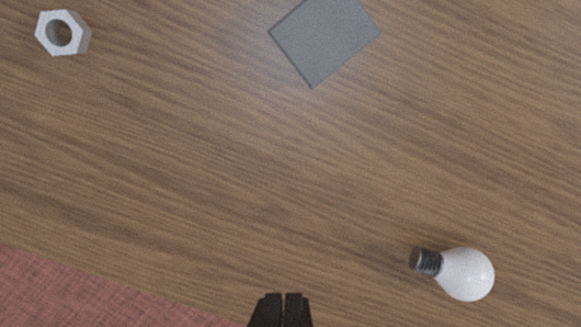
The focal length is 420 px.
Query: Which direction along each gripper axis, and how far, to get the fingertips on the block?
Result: Right 0.6 inches, up 3.4 inches, forward 3.1 inches.
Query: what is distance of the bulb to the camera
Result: About 8.8 inches.
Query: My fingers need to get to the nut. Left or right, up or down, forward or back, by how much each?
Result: Left 4.5 inches, up 3.3 inches, forward 3.5 inches.
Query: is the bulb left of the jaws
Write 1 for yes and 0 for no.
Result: 0
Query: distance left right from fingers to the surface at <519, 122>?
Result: Right 4.8 inches.
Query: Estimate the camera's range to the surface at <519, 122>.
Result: About 8.9 inches.
